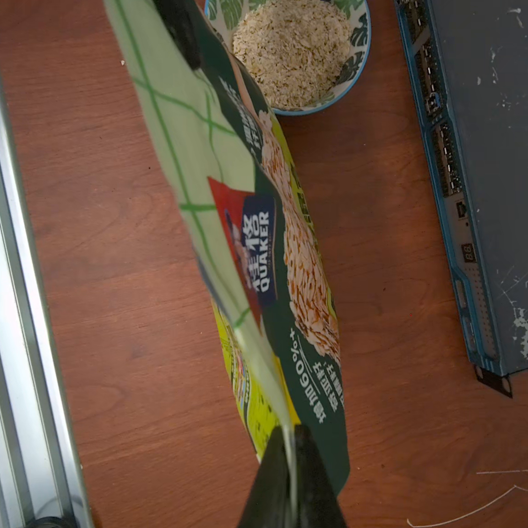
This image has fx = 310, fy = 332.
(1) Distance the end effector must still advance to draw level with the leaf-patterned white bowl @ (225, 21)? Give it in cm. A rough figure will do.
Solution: 25 centimeters
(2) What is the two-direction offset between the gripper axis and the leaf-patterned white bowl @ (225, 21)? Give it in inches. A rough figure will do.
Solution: 2 inches left, 6 inches up
